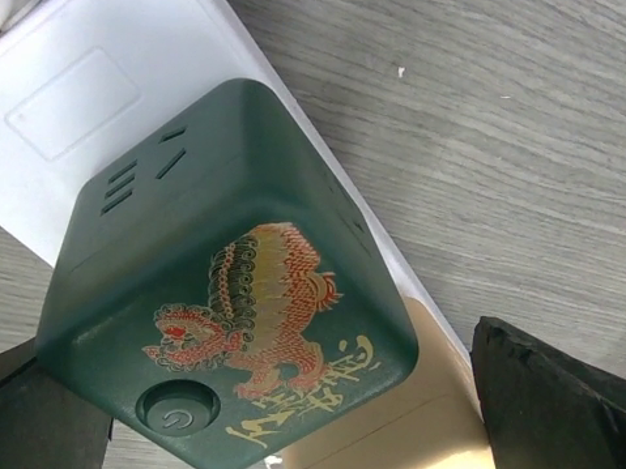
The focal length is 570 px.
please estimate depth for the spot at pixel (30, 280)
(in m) approx. 0.189 metres
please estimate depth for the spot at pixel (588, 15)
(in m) approx. 0.170 metres
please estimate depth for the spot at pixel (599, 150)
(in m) approx. 0.198 metres
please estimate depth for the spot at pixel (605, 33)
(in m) approx. 0.174 metres
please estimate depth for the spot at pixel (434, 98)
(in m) approx. 0.177 metres
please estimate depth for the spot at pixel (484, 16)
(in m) approx. 0.165 metres
